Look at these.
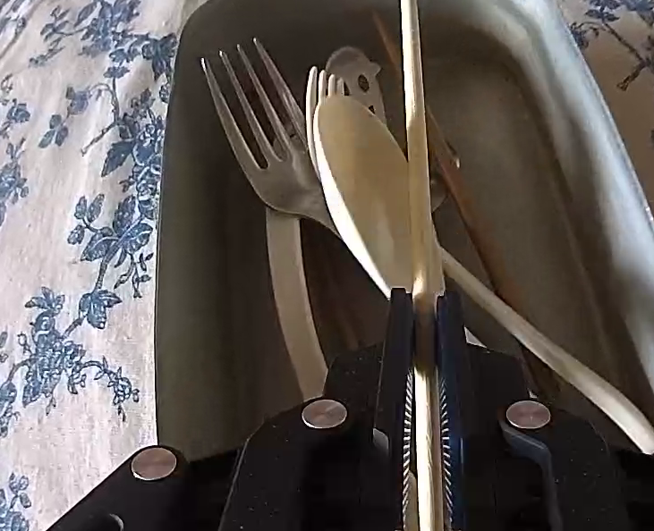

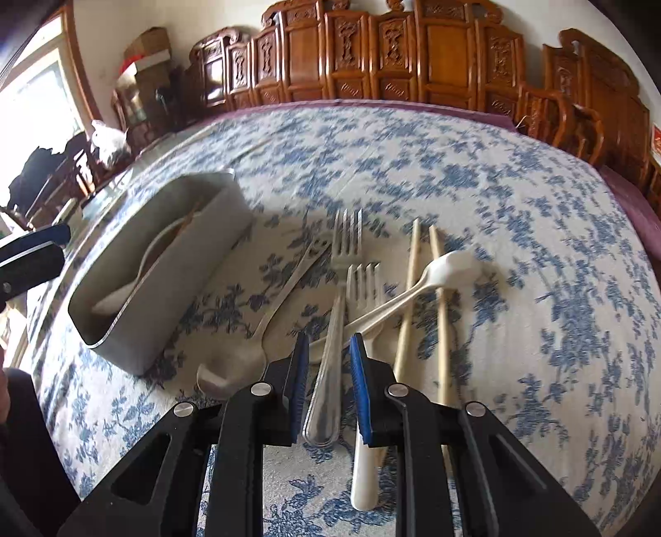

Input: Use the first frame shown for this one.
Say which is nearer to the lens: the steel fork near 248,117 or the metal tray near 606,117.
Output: The metal tray
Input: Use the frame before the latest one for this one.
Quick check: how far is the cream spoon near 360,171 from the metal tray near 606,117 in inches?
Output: 2.6 inches
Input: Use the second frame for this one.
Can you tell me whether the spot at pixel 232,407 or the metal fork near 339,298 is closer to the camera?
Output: The spot at pixel 232,407
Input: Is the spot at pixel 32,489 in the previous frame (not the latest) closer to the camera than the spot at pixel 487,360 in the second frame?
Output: No
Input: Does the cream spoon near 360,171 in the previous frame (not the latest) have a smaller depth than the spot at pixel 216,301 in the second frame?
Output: Yes
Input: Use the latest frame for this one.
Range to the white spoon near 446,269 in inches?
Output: 6.3 inches
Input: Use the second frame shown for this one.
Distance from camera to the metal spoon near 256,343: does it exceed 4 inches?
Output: Yes
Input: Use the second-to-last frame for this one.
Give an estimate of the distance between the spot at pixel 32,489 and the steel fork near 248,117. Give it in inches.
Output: 6.0 inches
